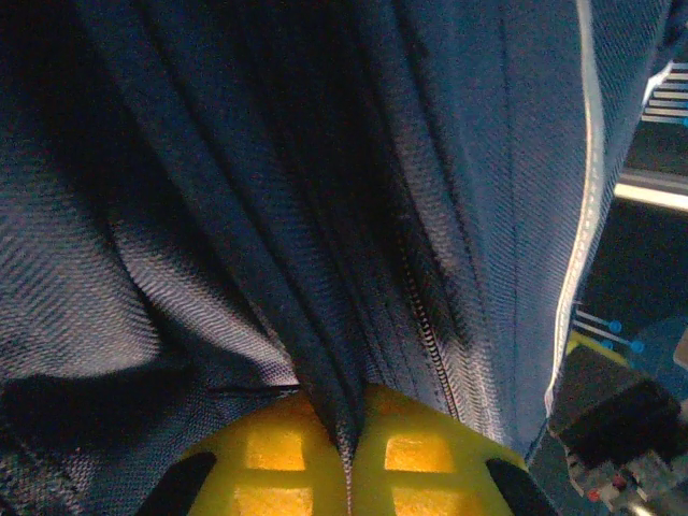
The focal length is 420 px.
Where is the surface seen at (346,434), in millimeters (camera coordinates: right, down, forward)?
(0, 29, 69)

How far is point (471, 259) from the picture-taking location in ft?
0.254

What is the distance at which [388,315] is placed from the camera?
0.283ft

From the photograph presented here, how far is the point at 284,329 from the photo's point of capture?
0.236 ft

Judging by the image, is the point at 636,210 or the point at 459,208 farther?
the point at 636,210

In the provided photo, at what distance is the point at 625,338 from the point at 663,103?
14.59 inches

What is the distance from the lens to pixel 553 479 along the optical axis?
68.0 cm

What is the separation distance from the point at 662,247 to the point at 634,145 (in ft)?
0.606

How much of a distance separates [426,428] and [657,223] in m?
0.854

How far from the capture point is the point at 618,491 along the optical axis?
0.708 feet

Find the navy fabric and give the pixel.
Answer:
(215, 215)

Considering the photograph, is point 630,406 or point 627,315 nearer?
point 630,406

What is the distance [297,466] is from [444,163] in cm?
5.4

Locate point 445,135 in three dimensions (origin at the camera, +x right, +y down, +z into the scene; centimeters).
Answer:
(1.6, -1.9, 6.6)

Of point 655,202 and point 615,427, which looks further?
point 655,202

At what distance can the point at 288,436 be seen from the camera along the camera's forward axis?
7.1 centimetres

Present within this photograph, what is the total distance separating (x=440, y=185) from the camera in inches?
2.77

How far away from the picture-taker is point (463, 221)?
0.243 ft
